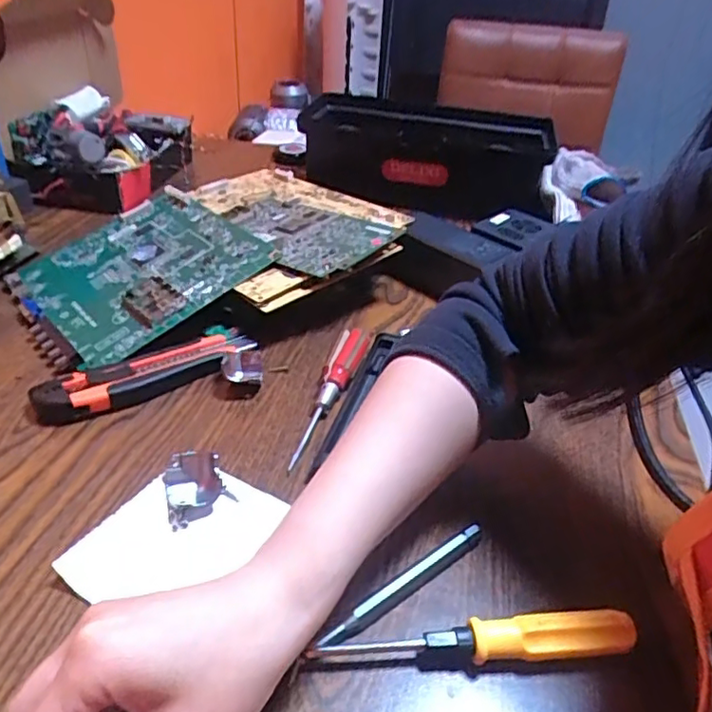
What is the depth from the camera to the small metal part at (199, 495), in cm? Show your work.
Edges: (177, 453), (204, 518)
Physical span across the line of sight ~ 4.2 cm
Apparent span = sqrt((204 - 177)**2 + (518 - 453)**2) = 70 px
Focal length ~ 600 px
Depth = focal length * physical span / apparent span = 600 * 4.2 / 70 = 36.0 cm
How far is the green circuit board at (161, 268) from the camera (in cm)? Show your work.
Edges: (18, 296), (273, 254)
Physical span across the line of sight ~ 23.6 cm
Apparent span = sqrt((273 - 18)**2 + (296 - 254)**2) = 258 px
Depth = focal length * physical span / apparent span = 600 * 23.6 / 258 = 54.9 cm
